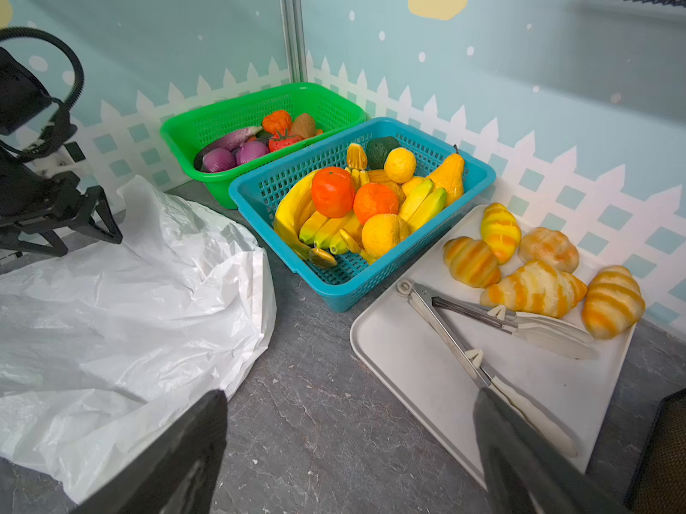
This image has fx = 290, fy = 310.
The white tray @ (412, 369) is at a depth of 359 millimetres.
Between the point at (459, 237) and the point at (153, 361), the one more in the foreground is the point at (153, 361).
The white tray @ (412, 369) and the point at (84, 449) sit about 347 millimetres from each other.
